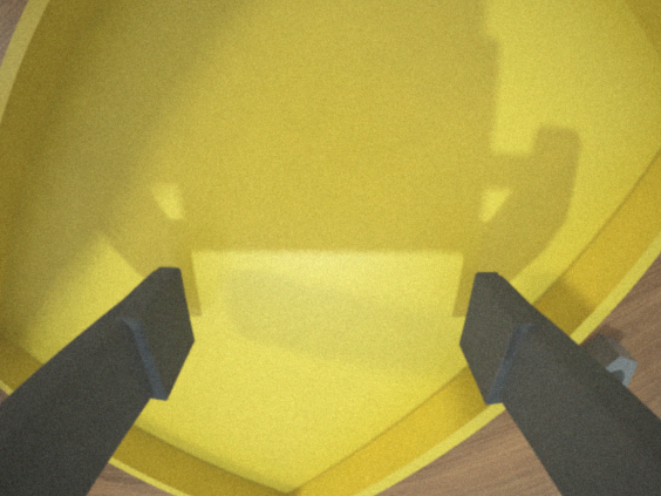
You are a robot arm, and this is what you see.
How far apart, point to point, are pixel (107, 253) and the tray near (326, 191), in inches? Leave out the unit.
2.9
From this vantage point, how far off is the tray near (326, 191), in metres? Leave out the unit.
0.097
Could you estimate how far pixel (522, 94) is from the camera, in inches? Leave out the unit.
3.3
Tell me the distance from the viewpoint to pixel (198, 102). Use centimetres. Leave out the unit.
8.5
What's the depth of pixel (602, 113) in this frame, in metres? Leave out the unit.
0.086
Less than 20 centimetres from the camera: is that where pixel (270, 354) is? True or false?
True.
